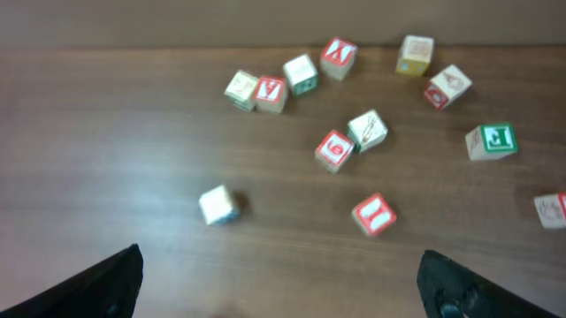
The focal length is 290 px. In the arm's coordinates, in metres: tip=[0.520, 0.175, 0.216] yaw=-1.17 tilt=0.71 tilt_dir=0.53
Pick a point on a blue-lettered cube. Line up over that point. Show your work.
Blue-lettered cube: at (299, 70)
Where the gripper would land: (304, 247)
Gap right in the picture ≈ -0.001 m
Gap up in the picture ≈ 0.193 m
Picture right, in the arm's axes = (cos(yaw), sin(yaw)) = (cos(-1.17), sin(-1.17)) = (0.390, -0.921)
Picture up, in the arm's axes = (-sin(yaw), cos(yaw)) = (0.921, 0.390)
Move = gap right × picture right + gap up × picture up = -0.001 × (0.390, -0.921) + 0.193 × (0.921, 0.390) = (0.177, 0.076) m
Target = tip + move = (0.520, 0.175) + (0.177, 0.076) = (0.697, 0.251) m
Distance to move = √(0.177² + 0.076²) = 0.193 m
Lined up already (within 0.02 m)? 0.193 ≥ 0.02, so no
